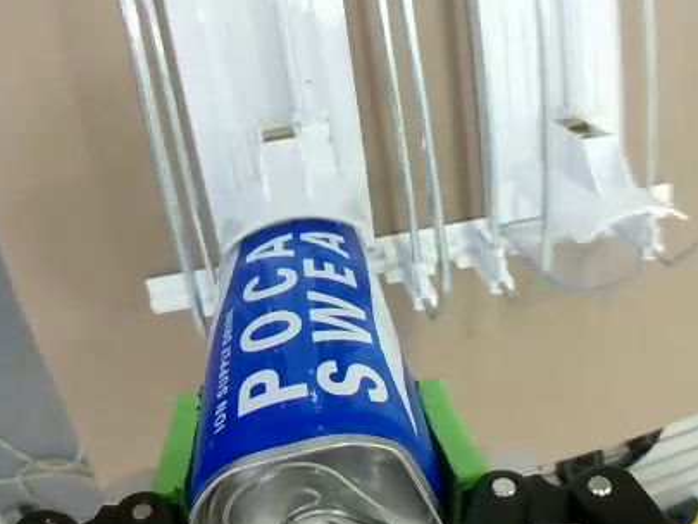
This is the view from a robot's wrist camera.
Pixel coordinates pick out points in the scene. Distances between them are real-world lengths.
Please determine how far apart the spot at pixel <452, 466> and the spot at pixel <230, 131> are. No need to be exact. 0.16 meters
Please determine how far apart the spot at pixel <102, 205> and the spot at pixel <254, 128> are. No need to be exact. 0.07 meters
Please determine how far apart the spot at pixel <218, 187> and the spot at pixel <349, 76> are. No need to be exact. 0.07 meters
Which of the spot at pixel <218, 187> or the spot at pixel <524, 512> is the shorter distance from the camera? the spot at pixel <524, 512>
Quick one: depth of the spot at pixel <452, 466>? No need to be exact. 0.11 meters
Say whether the spot at pixel <349, 76> is located less than 0.6 meters from the camera that shot this. yep
Please tell me the depth of the spot at pixel <230, 131> as seen from the camera. No need to be exact. 0.23 meters
